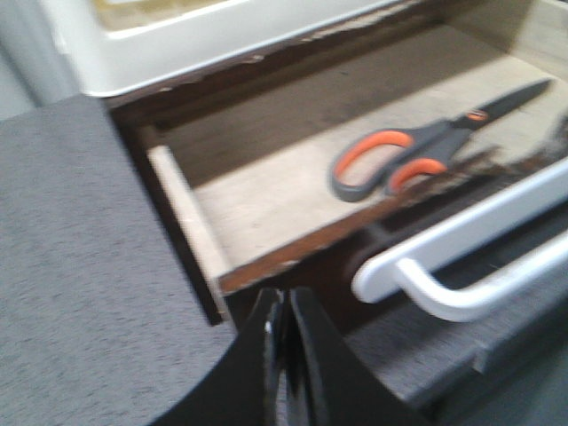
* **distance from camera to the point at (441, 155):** 30.0cm
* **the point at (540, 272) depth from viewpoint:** 18.2cm
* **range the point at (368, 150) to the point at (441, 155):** 4.9cm
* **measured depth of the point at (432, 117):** 33.3cm
